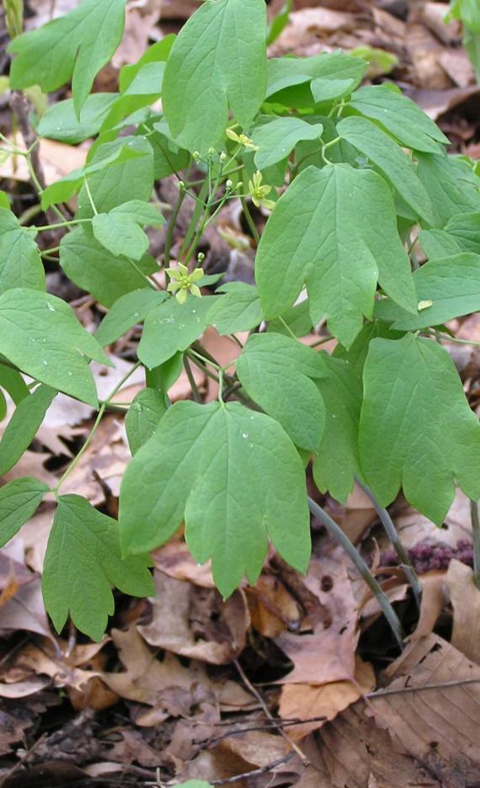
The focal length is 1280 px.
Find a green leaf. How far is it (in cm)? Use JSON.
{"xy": [219, 491], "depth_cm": 44.1}
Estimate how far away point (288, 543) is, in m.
0.445
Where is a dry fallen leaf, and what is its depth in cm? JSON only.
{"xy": [331, 640], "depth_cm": 61.8}
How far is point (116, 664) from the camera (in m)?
0.660
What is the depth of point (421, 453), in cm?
46.7
